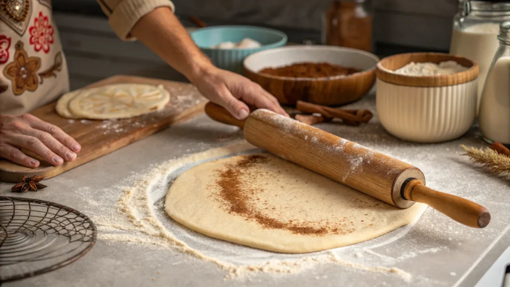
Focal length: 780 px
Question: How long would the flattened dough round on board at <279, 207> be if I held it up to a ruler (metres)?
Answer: The real-world length of the flattened dough round on board at <279, 207> comes to approximately 0.318 metres.

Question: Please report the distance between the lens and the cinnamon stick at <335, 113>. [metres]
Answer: The range from the camera to the cinnamon stick at <335, 113> is 1.217 metres.

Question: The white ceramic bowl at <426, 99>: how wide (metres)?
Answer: The white ceramic bowl at <426, 99> is approximately 0.142 metres in width.

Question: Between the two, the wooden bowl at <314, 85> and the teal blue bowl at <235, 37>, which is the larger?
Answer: Going by longest dimension, the larger of the wooden bowl at <314, 85> and the teal blue bowl at <235, 37> is the wooden bowl.

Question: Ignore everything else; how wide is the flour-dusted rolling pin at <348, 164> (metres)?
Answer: The real width of the flour-dusted rolling pin at <348, 164> is roughly 0.053 metres.

